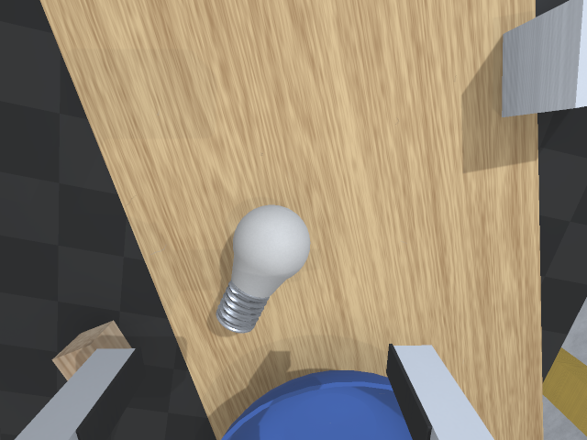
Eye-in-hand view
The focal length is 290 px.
> What horizontal-and-vertical displacement aligns the gripper with the bulb at (261, 263) (centimeters)? Use signs: + is right and down.
(-0.6, -1.4)
> Tell me whether the cube at (547, 62) sits left of the fingers.
No
> Distance the end effector must still advance to draw even with the cube at (547, 62) (centimeters)?
7.0
